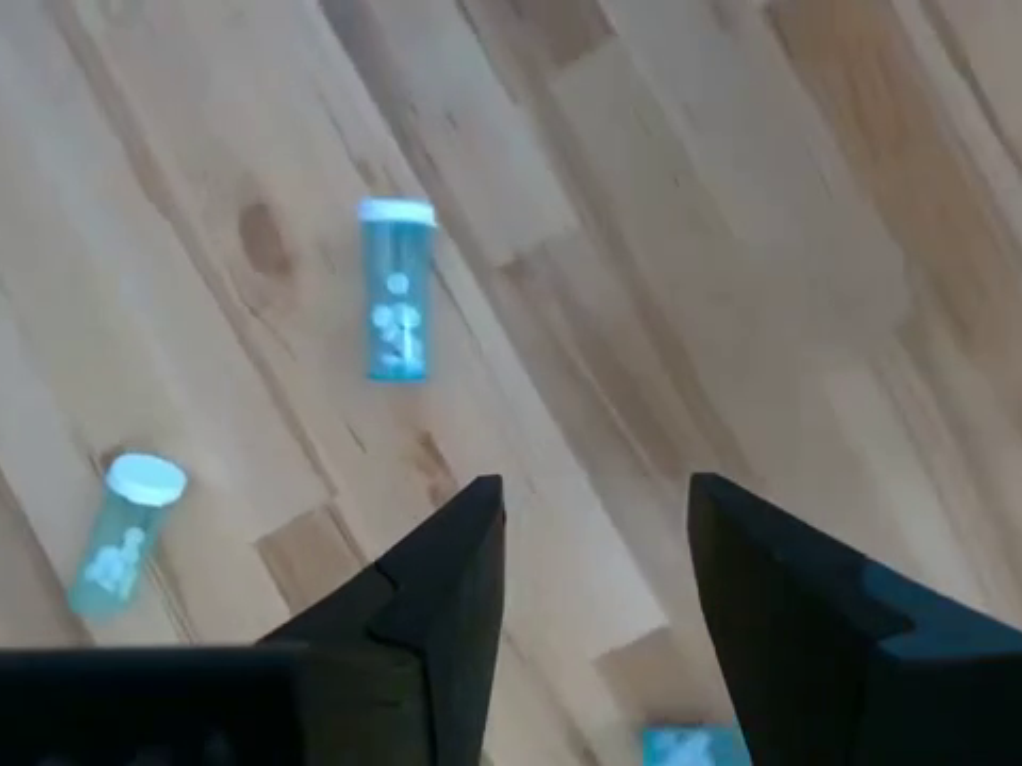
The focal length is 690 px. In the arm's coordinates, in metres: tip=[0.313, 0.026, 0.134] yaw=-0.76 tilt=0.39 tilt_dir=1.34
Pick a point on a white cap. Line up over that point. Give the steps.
White cap: at (147, 479)
Spot straight below the gripper: (653, 425)
Offset right in the image ~ -0.188 m
Offset up in the image ~ -0.021 m
Image right, in the arm's axes = (cos(yaw), sin(yaw)) = (cos(-0.76), sin(-0.76)) = (0.725, -0.689)
Image up, in the arm's axes = (-sin(yaw), cos(yaw)) = (0.689, 0.725)
Move = offset right * image right + offset up * image up = -0.188 * (0.725, -0.689) + (-0.021) * (0.689, 0.725) = (-0.151, 0.114) m
New position = tip + move = (0.313, 0.026) + (-0.151, 0.114) = (0.162, 0.140) m
Length of the move = sqrt((-0.151)**2 + 0.114**2) = 0.189 m
Already lined up (within 0.02 m)? 0.189 >= 0.02, so no
